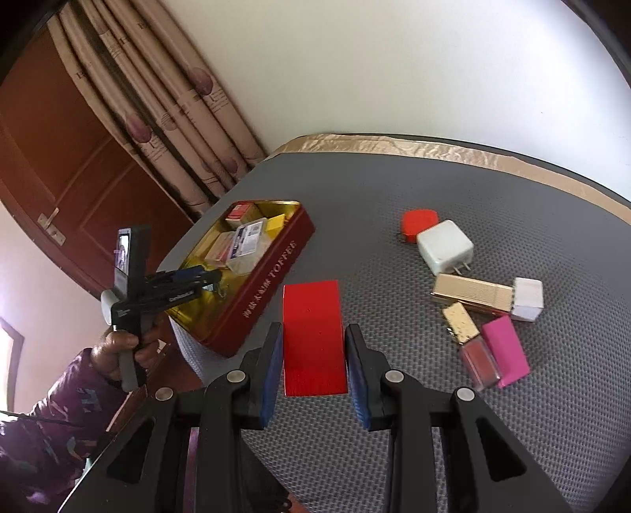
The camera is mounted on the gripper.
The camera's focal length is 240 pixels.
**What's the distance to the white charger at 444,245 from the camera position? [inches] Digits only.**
8.2

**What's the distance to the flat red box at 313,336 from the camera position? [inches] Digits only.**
4.1

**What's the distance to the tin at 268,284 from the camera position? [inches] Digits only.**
11.7

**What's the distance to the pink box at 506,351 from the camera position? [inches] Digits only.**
5.5

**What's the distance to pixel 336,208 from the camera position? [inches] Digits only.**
14.4

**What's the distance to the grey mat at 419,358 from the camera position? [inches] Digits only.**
6.9

